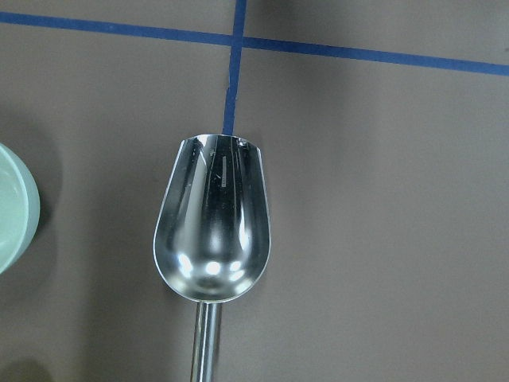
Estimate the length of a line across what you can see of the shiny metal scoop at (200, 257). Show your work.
Real size: about 9.6 cm
Endpoints: (154, 257), (267, 257)
Size in pixels = 267 - 154 = 113 px
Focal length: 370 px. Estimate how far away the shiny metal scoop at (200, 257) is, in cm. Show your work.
Depth = focal length * real size / size in pixels = 370 * 9.6 / 113 = 31.4 cm
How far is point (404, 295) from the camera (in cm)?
35.2
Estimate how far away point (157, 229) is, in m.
0.317
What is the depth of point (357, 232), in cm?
35.1
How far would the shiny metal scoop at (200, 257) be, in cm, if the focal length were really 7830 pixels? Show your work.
Depth = focal length * real size / size in pixels = 7830 * 9.6 / 113 = 665.2 cm
